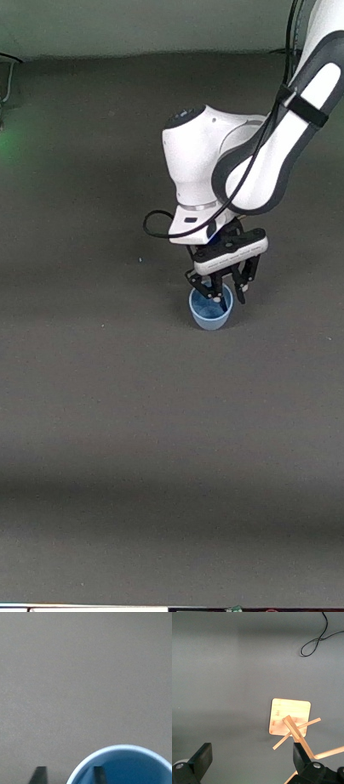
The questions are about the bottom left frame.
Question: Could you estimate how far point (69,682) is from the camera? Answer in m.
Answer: 0.298 m

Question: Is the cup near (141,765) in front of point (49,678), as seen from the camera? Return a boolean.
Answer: True

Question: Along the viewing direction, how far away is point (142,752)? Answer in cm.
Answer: 18.7 cm

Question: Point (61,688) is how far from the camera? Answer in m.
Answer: 0.293 m

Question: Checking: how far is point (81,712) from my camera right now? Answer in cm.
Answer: 27.7 cm

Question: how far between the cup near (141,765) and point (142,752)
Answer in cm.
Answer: 1.2 cm

